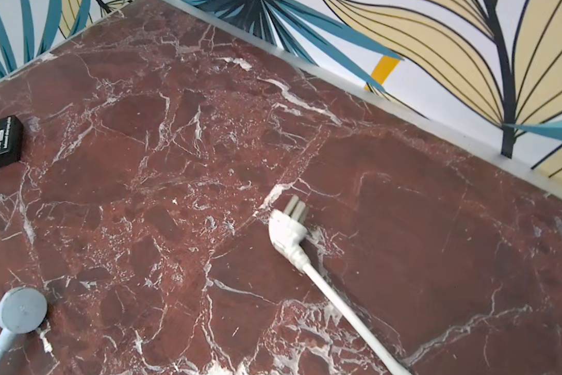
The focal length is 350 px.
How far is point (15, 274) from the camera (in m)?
0.348
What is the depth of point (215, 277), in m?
0.313
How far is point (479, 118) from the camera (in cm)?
35.6
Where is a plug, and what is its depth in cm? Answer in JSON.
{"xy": [286, 231], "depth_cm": 31.0}
